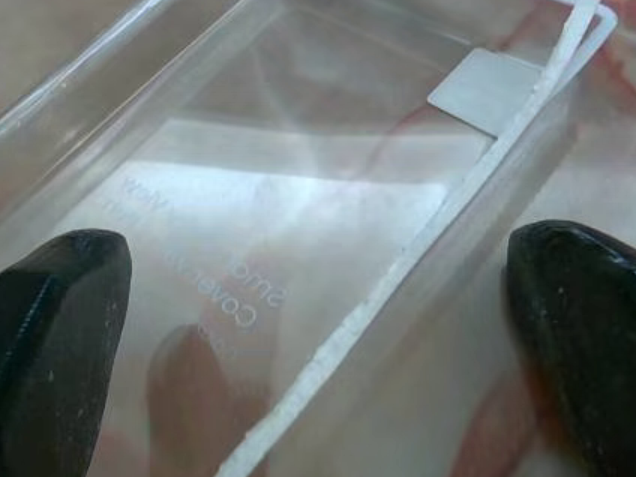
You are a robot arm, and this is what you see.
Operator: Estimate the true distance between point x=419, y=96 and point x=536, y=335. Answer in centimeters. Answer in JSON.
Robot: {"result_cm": 6.2}
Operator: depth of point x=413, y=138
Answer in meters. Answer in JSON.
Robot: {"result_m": 0.133}
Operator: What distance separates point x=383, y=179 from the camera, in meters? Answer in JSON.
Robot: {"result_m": 0.129}
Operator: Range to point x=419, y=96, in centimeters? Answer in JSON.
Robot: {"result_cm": 13.9}
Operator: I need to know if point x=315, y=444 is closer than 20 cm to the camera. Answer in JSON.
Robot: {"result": true}
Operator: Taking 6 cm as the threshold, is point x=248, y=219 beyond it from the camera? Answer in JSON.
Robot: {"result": true}
